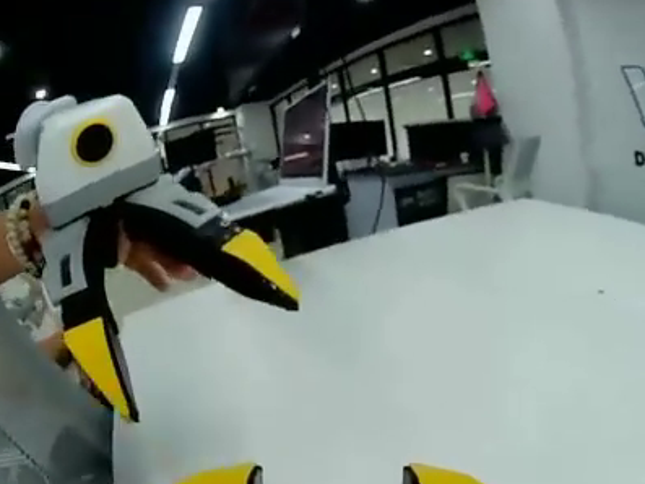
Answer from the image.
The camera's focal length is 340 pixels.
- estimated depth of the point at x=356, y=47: 388.2 cm.
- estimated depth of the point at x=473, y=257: 55.1 cm.
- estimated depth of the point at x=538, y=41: 158.5 cm.
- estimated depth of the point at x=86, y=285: 13.6 cm.
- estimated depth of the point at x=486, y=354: 29.1 cm.
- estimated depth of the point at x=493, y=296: 40.3 cm.
